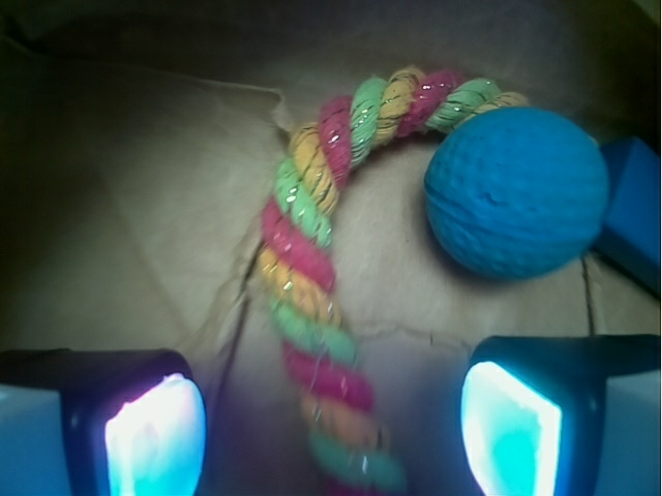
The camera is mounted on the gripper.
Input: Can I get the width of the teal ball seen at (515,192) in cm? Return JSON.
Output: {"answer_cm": 3.9}
